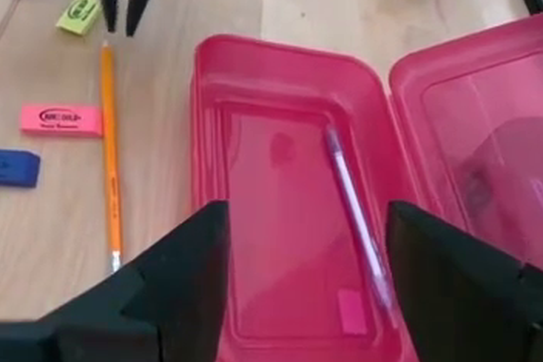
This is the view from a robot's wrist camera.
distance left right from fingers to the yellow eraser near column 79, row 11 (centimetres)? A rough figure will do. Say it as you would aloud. left by fifteen centimetres
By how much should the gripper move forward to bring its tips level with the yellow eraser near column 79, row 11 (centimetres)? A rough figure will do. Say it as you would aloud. twenty-nine centimetres
